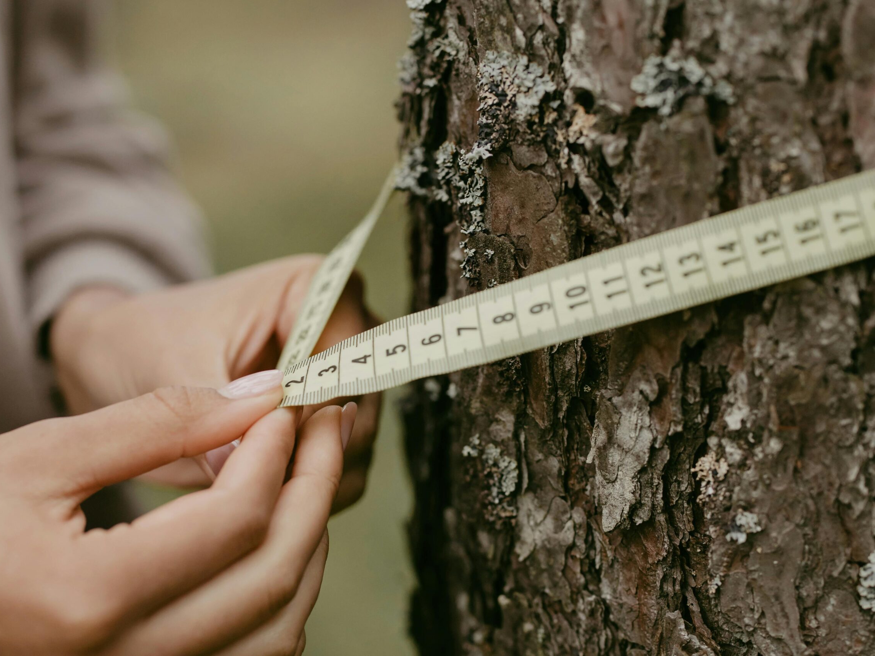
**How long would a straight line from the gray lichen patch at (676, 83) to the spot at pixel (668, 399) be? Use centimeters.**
9.0 cm

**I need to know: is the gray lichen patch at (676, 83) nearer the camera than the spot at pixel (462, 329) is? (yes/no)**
yes

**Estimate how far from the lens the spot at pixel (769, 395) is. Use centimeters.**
20.4 cm

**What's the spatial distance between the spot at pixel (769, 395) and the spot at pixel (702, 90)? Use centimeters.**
8.6 cm

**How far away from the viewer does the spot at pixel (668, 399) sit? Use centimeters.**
21.9 cm

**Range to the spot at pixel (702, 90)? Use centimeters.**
19.3 cm

